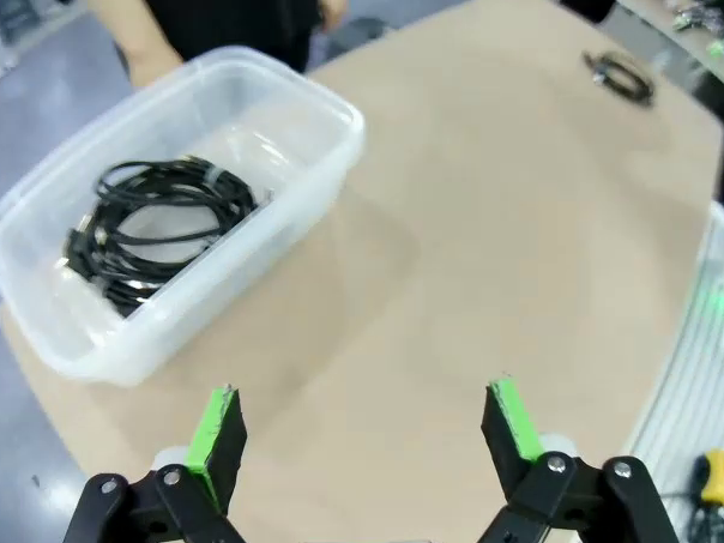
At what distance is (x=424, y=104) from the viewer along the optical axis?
0.56 m

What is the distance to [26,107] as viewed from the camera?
174.8 cm

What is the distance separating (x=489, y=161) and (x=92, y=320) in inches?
19.09

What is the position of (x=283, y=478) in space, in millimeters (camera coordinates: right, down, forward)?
(-65, 171, 326)

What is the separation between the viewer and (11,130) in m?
1.67

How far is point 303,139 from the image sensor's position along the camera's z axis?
17.13 inches

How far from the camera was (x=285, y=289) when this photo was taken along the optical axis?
40.9cm

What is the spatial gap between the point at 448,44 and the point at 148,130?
0.50 m

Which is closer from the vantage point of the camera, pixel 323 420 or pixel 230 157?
pixel 323 420

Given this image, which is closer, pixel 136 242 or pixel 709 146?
pixel 136 242

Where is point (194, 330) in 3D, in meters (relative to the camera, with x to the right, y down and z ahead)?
(-0.149, 0.052, 0.365)

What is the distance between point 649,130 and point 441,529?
71.0cm

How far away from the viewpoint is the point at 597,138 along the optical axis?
57.9 centimetres

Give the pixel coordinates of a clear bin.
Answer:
[288, 224]

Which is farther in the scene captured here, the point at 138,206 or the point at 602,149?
the point at 602,149

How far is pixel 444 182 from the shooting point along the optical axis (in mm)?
494

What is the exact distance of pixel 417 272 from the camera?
432 millimetres

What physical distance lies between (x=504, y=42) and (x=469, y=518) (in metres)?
0.73
